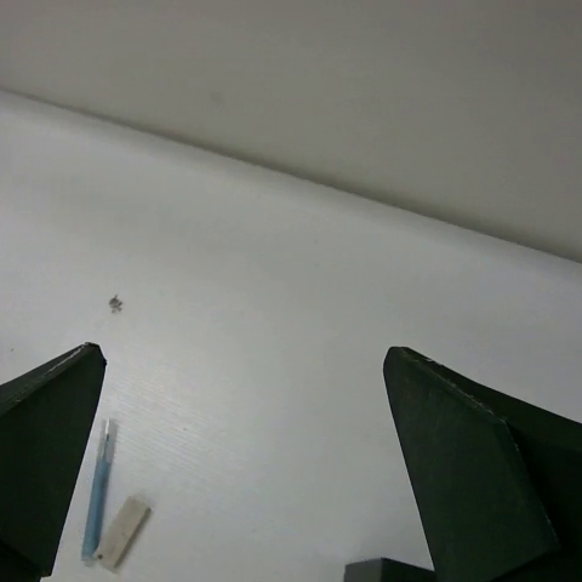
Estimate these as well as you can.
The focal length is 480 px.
- What forward distance along the tool axis separates the fingertips from the eraser at pixel (x=124, y=531) in m? Reply in plain English.
- Counting only the direction the gripper points, the eraser at pixel (x=124, y=531) is ahead of the jaw tips by 0.025 m.
- Please tell me the depth of the light blue pen at pixel (x=97, y=503) as seen from the camera. Use m. Reply in plain English.
- The camera sees the light blue pen at pixel (x=97, y=503) at a depth of 0.414 m.
- What's the horizontal offset of the eraser at pixel (x=124, y=531) from the tool tip in this view in m? Reply in plain English.
- The lateral offset of the eraser at pixel (x=124, y=531) from the gripper fingertips is 0.098 m to the left.
- which way to nudge the arm for the light blue pen at pixel (x=97, y=503), left or right
Reply in plain English.
- In this image, the light blue pen at pixel (x=97, y=503) sits on the gripper's left.
